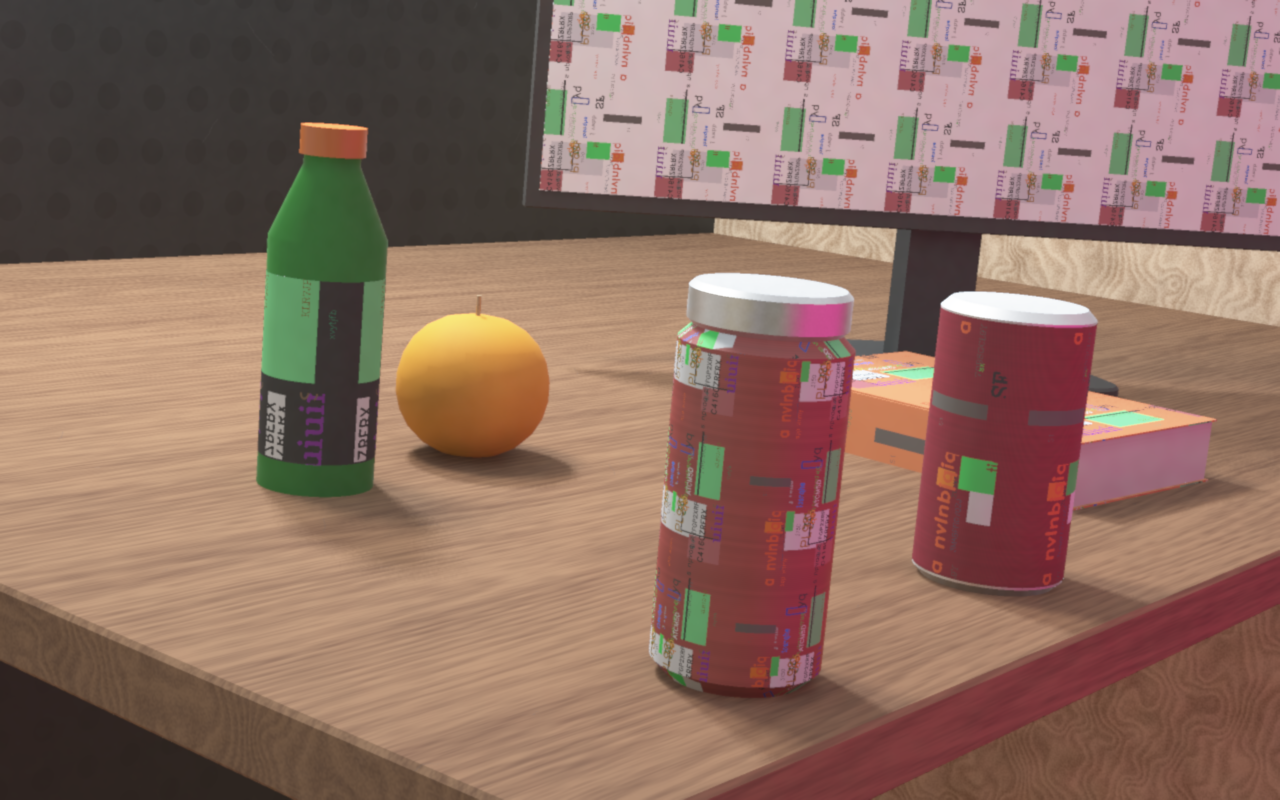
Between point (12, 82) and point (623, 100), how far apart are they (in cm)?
52.8

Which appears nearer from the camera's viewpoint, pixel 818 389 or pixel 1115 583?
pixel 818 389

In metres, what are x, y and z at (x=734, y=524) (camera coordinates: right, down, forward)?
(0.032, 0.042, 0.636)

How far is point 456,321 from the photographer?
0.957m

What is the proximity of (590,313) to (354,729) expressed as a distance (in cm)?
92.8

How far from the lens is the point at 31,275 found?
145.0 cm

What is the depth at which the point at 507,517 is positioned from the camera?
86.4cm

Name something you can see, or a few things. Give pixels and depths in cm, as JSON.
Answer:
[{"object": "bottle", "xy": [323, 324], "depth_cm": 85.5}, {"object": "jar", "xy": [752, 484], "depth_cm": 63.3}]

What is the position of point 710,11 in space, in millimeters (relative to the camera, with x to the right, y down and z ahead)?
(46, -256, 1250)

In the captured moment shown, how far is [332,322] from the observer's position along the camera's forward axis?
0.855 metres

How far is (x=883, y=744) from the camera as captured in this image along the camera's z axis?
64.7 centimetres

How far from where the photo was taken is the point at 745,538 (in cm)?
63.6

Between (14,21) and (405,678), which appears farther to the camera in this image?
(14,21)

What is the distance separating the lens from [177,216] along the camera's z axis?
161.5 cm

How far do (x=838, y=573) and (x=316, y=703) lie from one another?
28.1 centimetres

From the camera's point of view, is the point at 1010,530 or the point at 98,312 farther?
the point at 98,312

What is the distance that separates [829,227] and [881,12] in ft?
2.732

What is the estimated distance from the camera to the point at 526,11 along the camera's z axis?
6.232 feet
